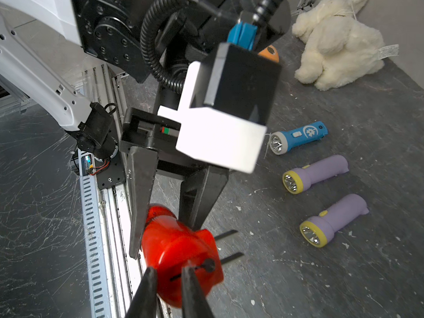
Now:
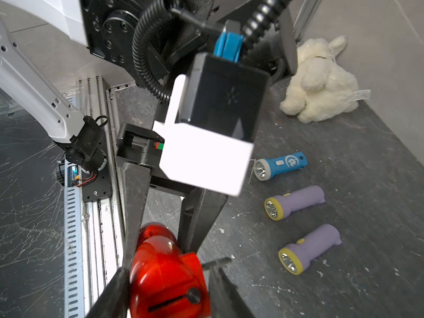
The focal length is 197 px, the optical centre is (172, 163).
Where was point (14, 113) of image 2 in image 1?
[26, 110]
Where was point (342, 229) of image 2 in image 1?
[369, 198]
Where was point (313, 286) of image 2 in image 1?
[338, 258]
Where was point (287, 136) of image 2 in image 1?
[304, 107]
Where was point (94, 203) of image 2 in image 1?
[109, 190]
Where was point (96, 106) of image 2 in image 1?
[104, 95]
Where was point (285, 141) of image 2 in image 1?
[302, 112]
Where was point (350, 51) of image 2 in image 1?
[373, 4]
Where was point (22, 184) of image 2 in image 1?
[40, 177]
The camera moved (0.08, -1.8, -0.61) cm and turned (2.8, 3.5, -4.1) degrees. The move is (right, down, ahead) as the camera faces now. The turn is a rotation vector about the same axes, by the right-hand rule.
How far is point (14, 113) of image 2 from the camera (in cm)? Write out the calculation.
In image 1: (26, 110)
Lens distortion: small
With the camera's turn undone = (26, 110) rotated by (-2.8, -3.5, 4.1) degrees = (13, 107)
Disparity in y = 107 − 113 = -6 px, too small to triangulate
Depth by eye ≈ 62.5 cm
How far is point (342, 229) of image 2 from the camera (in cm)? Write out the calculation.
In image 1: (369, 198)
Lens distortion: small, but non-square pixels can throw off triangulation
Depth by eye ≈ 41.9 cm
